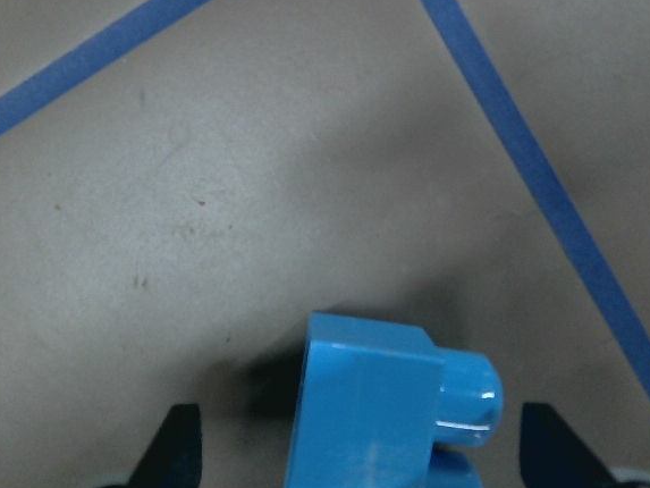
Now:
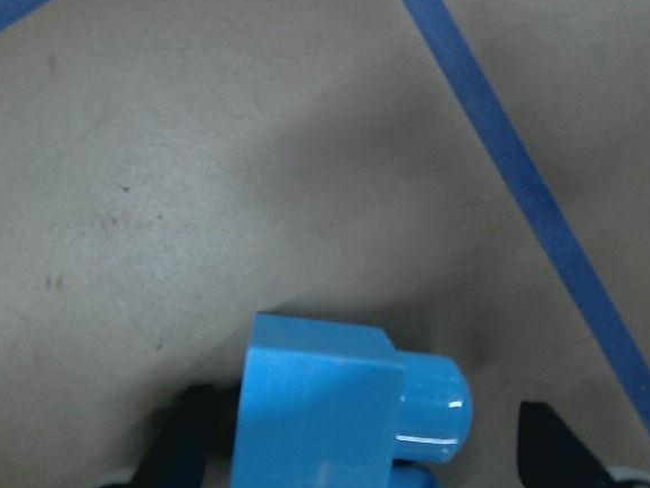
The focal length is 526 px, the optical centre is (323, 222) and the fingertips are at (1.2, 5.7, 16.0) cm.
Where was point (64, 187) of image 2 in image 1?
[150, 202]
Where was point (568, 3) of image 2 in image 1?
[576, 16]
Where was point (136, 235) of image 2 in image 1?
[210, 243]
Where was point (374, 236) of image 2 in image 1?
[415, 244]
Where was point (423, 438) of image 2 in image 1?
[459, 424]
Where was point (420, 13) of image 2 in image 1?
[445, 28]
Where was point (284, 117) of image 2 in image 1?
[337, 140]
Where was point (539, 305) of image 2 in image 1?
[564, 308]
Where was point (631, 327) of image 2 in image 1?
[649, 330]
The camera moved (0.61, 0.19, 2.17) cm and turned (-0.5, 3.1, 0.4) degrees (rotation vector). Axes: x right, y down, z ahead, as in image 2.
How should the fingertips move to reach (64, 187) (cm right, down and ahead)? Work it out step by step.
In image 1: (150, 202)
Lens distortion: small
With the camera's turn undone = (150, 202) rotated by (0.5, -3.1, -0.4) degrees = (118, 198)
Parallax in x = 118 − 64 = 54 px
Pixels from centre = 118 − 323 = -205 px
Depth = (focal length × move right − pixels from centre × move ahead) / parallax = (526 × 0.61 − (-205) × 2.17) / 54 = (320.86 − (-444.85)) / 54 = 765.71 / 54 = 14.2 cm
Right of the camera = (x − centre x) × depth / focal length = (64 − 323) × 14.2 / 526 = -7.0 cm
Down from the camera = (y − centre y) × depth / focal length = (187 − 222) × 14.2 / 526 = -0.9 cm
Offset = (right, down, depth) − fingertips = (-7.0, -0.9, 14.2) − (1.2, 5.7, 16.0) = (-8.2, -6.6, -1.8) cm
Between the fingers? no
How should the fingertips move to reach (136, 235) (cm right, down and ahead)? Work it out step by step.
In image 1: (210, 243)
Lens distortion: small
With the camera's turn undone = (210, 243) rotated by (0.5, -3.1, -0.4) degrees = (180, 240)
Parallax in x = 180 − 136 = 44 px
Pixels from centre = 180 − 323 = -143 px
Depth = (focal length × move right − pixels from centre × move ahead) / parallax = (526 × 0.61 − (-143) × 2.17) / 44 = (320.86 − (-310.31)) / 44 = 631.17 / 44 = 14.3 cm
Right of the camera = (x − centre x) × depth / focal length = (136 − 323) × 14.3 / 526 = -5.1 cm
Down from the camera = (y − centre y) × depth / focal length = (235 − 222) × 14.3 / 526 = 0.4 cm
Offset = (right, down, depth) − fingertips = (-5.1, 0.4, 14.3) − (1.2, 5.7, 16.0) = (-6.3, -5.3, -1.7) cm
Between the fingers? no
